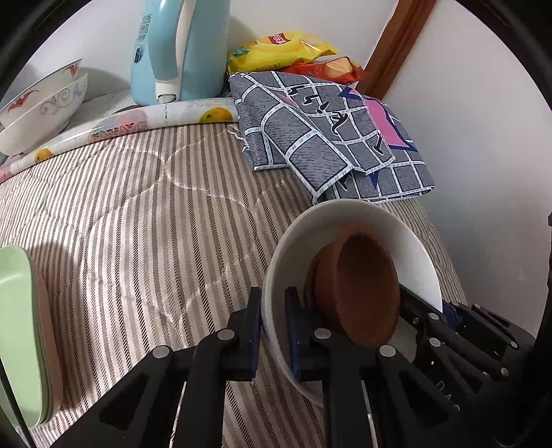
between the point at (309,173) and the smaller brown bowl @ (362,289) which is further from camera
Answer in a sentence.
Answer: The point at (309,173) is more distant.
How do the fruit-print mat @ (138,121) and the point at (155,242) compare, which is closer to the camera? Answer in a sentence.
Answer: It's the point at (155,242).
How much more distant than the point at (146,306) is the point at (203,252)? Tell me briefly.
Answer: 30 mm behind.
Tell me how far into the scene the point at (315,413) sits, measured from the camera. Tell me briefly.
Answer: Close to 110 mm.
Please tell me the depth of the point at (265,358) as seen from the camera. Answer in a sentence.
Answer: It's roughly 125 mm from the lens.
